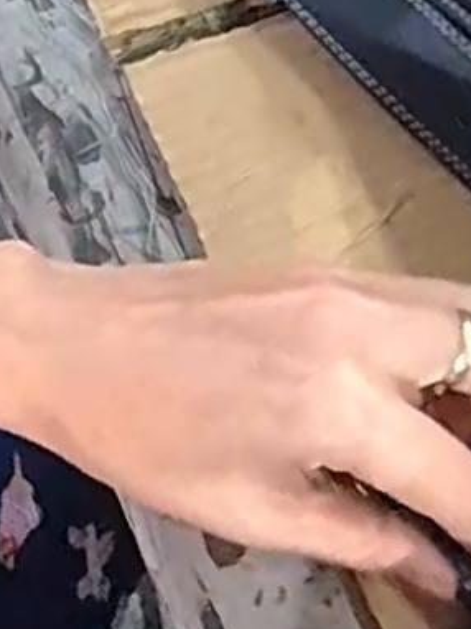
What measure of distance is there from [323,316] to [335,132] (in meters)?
0.127

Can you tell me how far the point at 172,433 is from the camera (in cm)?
22.0

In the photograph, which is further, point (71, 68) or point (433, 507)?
point (71, 68)

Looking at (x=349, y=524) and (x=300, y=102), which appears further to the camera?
(x=300, y=102)

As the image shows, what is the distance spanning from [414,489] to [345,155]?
0.452 feet

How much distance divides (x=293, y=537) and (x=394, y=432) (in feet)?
0.157

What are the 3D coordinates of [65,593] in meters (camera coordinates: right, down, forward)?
(-0.073, 0.117, 0.403)

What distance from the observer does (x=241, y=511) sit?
235mm

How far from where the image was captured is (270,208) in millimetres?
309

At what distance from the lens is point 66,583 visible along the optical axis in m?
0.403

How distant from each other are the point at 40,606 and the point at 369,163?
0.226m

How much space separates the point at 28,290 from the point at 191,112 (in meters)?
0.107

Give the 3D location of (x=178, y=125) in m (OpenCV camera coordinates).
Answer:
(-0.019, -0.064, 0.310)

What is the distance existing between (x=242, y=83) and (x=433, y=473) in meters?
0.161

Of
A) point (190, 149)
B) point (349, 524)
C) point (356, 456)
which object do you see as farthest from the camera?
point (190, 149)

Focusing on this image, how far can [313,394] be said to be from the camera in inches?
8.17

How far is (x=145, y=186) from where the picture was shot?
31.5 centimetres

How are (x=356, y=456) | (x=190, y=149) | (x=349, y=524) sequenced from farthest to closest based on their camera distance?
1. (x=190, y=149)
2. (x=349, y=524)
3. (x=356, y=456)

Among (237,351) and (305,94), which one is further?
(305,94)

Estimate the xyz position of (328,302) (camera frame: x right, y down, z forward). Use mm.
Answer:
(21, -3, 216)

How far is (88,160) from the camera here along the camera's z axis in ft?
1.028

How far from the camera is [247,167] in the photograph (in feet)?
1.022

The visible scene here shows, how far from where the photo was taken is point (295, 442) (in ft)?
0.690
